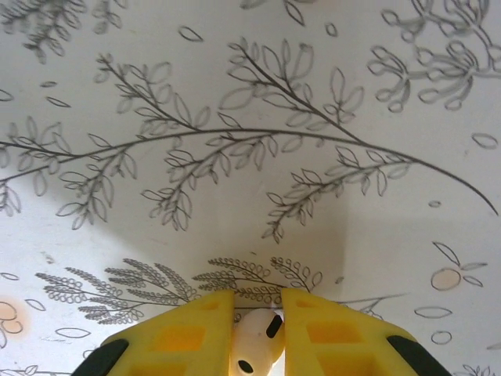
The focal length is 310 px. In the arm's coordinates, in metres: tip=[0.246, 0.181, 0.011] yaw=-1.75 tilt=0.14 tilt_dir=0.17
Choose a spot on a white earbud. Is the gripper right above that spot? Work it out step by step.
White earbud: pixel (254, 345)
Going straight down, the gripper lands at: (256, 304)
Error right in the picture: about 0.000 m
Error up in the picture: about -0.005 m
Picture right, in the arm's axes = (cos(yaw), sin(yaw)) = (cos(-1.75), sin(-1.75)) = (-0.178, -0.984)
Picture up, in the arm's axes = (-sin(yaw), cos(yaw)) = (0.984, -0.178)
Move = error right * picture right + error up * picture up = 0.000 * (-0.178, -0.984) + (-0.005) * (0.984, -0.178) = (-0.005, 0.001) m
Target = tip + move = (0.246, 0.181) + (-0.005, 0.001) = (0.241, 0.182) m
Length of the move = sqrt((-0.005)^2 + 0.001^2) = 0.005 m
Lined up (within 0.02 m)? 0.005 < 0.02, so yes
